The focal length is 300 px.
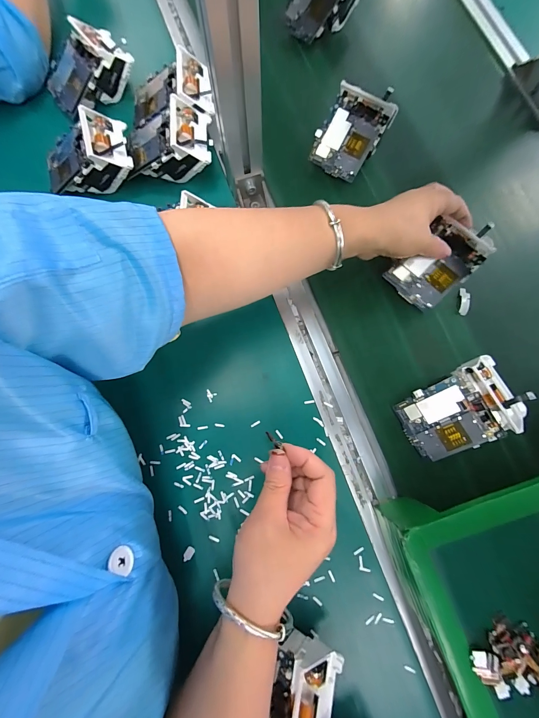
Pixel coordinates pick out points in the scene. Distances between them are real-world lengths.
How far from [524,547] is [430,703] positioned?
19.2 centimetres

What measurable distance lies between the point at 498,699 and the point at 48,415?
35.9 cm

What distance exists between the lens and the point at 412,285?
0.346 m

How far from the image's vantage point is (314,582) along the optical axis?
1.001 ft

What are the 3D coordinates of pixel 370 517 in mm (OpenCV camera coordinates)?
(109, 171, 319)

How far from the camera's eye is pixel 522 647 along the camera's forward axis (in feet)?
0.703

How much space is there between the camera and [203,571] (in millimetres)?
305

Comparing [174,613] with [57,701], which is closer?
[57,701]

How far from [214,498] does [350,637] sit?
0.194 m

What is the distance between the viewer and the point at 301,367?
1.145 ft

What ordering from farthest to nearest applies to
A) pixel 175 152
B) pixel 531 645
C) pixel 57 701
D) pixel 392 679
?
pixel 175 152, pixel 392 679, pixel 531 645, pixel 57 701

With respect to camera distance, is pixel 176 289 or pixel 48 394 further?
pixel 176 289

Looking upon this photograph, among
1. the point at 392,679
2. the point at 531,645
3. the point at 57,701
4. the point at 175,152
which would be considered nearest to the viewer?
the point at 57,701

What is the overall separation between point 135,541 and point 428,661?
31.3 centimetres

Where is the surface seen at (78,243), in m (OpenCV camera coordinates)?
(-0.121, -0.073, 0.186)

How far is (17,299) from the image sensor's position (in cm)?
15.6

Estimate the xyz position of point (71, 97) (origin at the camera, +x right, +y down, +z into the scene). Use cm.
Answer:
(-28.1, -37.2, 41.9)

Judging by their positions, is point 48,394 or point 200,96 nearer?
point 48,394

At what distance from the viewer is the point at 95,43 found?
38.6 cm

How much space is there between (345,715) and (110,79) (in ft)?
2.593

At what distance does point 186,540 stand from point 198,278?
273 mm

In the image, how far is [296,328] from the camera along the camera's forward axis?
0.358m

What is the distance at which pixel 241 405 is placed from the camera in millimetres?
344
